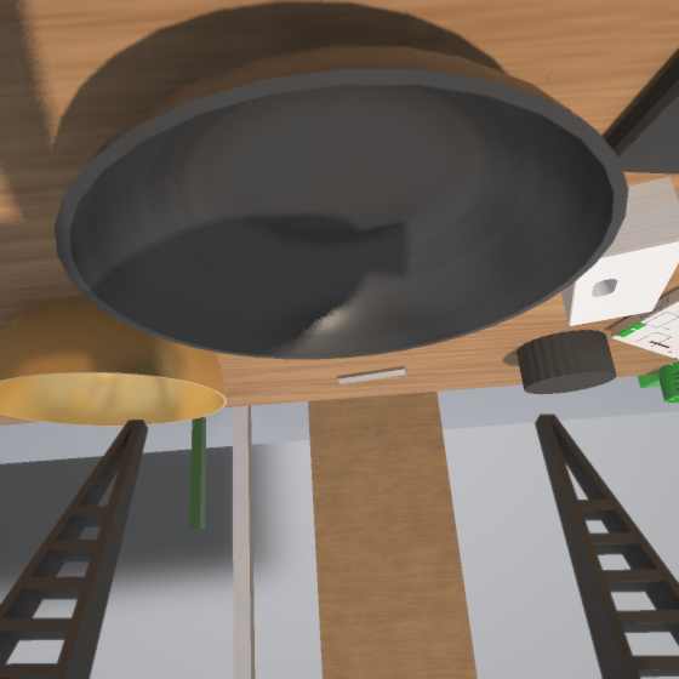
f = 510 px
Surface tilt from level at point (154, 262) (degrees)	46
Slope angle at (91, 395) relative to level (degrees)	74
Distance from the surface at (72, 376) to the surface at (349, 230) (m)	0.20
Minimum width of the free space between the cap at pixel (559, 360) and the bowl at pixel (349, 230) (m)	0.14
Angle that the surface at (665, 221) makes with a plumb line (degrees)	0
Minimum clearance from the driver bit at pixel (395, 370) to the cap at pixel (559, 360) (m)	0.08
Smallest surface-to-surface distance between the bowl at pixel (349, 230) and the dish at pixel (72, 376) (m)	0.04
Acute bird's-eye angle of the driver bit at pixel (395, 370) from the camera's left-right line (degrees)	17
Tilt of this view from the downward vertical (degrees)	70
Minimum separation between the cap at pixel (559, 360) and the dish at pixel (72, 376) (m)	0.19
